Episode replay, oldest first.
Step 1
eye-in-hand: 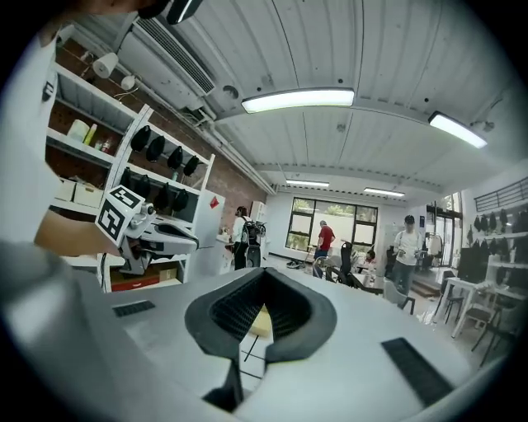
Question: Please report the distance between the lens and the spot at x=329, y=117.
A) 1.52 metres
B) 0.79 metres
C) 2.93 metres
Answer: A)

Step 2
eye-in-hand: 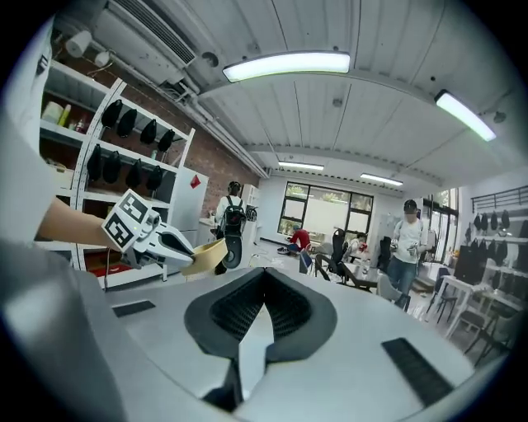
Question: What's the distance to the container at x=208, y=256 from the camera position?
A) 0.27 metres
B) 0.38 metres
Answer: A)

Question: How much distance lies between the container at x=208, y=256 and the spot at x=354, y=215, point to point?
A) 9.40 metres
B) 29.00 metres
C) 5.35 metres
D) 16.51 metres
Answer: C)

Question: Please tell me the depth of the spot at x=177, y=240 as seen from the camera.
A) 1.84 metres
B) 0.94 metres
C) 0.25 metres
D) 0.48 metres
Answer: C)

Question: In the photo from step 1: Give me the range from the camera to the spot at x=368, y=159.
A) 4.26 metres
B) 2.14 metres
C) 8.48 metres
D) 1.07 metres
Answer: B)

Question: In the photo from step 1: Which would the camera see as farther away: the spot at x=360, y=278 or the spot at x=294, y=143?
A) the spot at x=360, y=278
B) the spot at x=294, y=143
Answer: B)

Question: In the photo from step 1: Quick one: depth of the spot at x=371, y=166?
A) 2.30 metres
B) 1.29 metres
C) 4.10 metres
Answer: A)

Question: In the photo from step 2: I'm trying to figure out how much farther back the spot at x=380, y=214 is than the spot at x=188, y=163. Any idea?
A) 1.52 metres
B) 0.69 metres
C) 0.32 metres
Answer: A)

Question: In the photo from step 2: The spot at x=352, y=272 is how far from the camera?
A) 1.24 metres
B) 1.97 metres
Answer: A)

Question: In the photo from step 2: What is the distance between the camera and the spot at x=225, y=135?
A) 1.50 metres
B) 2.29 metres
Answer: B)

